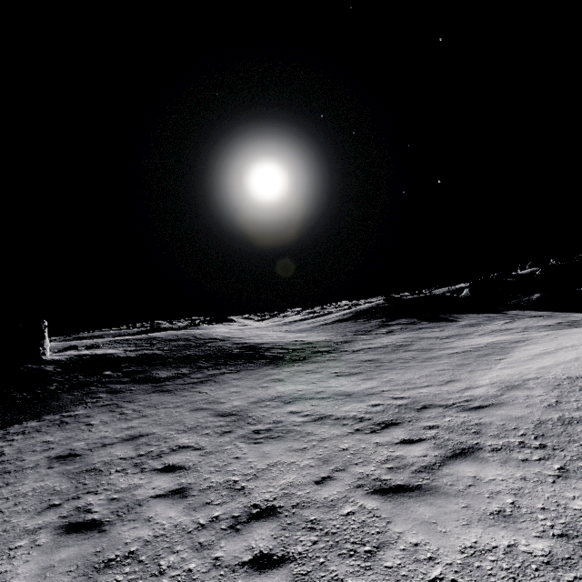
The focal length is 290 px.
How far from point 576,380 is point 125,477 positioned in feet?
39.0

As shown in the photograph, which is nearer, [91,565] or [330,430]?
[91,565]

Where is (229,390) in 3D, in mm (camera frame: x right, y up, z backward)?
(-2813, -4563, -13336)

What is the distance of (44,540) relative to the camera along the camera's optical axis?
5180 mm

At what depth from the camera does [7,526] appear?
5.71m

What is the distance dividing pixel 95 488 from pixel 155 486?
1.53 metres

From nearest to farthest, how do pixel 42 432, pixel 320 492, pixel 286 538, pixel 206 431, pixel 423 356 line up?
pixel 286 538 < pixel 320 492 < pixel 206 431 < pixel 42 432 < pixel 423 356

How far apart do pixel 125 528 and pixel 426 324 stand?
2576 centimetres

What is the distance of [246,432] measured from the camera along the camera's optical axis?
8703mm

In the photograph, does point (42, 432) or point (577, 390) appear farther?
point (42, 432)

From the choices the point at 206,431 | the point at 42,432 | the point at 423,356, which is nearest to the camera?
the point at 206,431

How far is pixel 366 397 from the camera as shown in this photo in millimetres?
10172

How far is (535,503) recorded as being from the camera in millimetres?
4109

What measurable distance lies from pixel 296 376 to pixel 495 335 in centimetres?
1269

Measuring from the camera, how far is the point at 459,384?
32.7 feet

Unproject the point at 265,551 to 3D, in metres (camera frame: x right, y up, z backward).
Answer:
(-0.36, -3.78, -4.22)

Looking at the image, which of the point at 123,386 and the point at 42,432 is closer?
the point at 42,432

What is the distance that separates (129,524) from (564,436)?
8296mm

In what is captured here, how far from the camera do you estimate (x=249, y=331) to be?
1341 inches

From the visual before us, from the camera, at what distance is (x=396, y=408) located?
8.80 metres

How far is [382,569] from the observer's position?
355 cm

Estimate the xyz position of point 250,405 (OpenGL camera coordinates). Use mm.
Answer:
(-1541, -4345, -11078)

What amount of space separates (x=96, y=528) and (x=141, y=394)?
9938 millimetres
